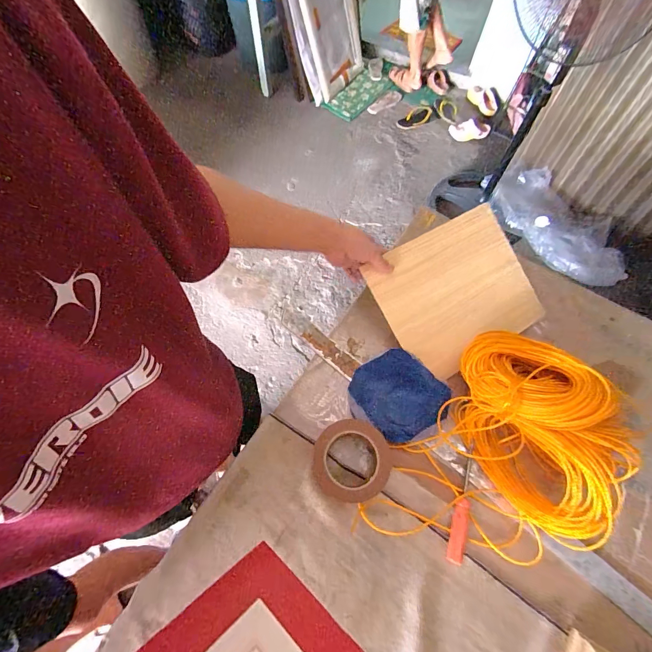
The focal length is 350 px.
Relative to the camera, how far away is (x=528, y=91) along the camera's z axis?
5.843 feet

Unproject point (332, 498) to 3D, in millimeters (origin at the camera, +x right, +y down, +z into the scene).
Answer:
(10, 262, 531)

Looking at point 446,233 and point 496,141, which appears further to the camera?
point 496,141

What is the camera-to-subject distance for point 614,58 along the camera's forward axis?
1306 mm

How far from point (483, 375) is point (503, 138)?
188.0 cm

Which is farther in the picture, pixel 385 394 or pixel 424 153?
pixel 424 153

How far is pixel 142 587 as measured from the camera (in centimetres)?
48.4

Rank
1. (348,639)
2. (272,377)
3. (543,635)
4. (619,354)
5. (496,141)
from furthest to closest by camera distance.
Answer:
(496,141) > (272,377) > (619,354) > (543,635) > (348,639)

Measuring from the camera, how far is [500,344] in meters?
0.550

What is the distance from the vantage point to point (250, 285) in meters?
1.564

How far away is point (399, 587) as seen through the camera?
0.488 m

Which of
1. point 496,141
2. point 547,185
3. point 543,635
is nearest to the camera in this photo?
point 543,635

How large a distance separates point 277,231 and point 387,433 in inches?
14.04

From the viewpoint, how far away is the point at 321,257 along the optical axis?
1607 millimetres

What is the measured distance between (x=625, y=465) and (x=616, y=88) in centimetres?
161.8

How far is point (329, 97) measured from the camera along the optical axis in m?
2.064

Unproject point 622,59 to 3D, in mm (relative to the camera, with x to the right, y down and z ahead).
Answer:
(1117, -1002, 1318)

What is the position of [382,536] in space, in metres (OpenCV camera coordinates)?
(0.083, 0.307, 0.512)

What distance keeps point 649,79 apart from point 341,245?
5.548ft

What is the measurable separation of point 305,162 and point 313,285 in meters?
0.981

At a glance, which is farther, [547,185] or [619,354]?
[547,185]

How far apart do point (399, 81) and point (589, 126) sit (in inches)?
44.02

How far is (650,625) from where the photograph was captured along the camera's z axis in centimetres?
47.1
